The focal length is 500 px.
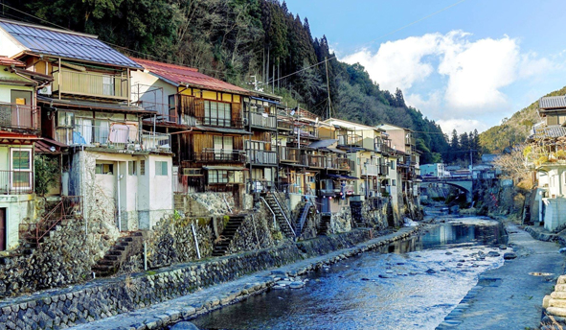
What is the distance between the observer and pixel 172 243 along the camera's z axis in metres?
26.0

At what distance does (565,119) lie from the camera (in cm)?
5035

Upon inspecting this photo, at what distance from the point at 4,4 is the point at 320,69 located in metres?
46.9

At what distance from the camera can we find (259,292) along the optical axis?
26.2 m

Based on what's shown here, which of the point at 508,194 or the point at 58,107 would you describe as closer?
the point at 58,107

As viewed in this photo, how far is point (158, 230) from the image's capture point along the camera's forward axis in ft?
83.4

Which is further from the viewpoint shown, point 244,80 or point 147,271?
point 244,80

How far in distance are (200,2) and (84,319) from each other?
125ft

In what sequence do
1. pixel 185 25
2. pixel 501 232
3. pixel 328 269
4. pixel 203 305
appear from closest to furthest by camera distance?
pixel 203 305
pixel 328 269
pixel 185 25
pixel 501 232

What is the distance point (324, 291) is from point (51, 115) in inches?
655

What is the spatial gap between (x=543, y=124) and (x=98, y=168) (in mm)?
55616

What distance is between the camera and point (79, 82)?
79.9 feet

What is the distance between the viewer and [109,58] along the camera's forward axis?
2573cm

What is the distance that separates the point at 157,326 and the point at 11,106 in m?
10.6

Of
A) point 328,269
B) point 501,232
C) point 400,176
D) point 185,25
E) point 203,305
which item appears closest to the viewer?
point 203,305

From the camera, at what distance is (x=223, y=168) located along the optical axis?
112 ft

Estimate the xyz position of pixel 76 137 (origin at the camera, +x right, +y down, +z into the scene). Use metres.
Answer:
(-10.21, -1.35, 23.65)

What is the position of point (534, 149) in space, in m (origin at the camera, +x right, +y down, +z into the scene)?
(27.56, -1.80, 58.05)

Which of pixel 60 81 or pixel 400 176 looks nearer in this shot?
pixel 60 81

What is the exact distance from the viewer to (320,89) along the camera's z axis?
72.6 metres

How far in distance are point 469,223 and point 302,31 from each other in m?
35.6

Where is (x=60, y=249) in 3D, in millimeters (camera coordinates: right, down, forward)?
(-9198, 3503, 19865)

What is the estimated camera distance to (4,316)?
15580 millimetres
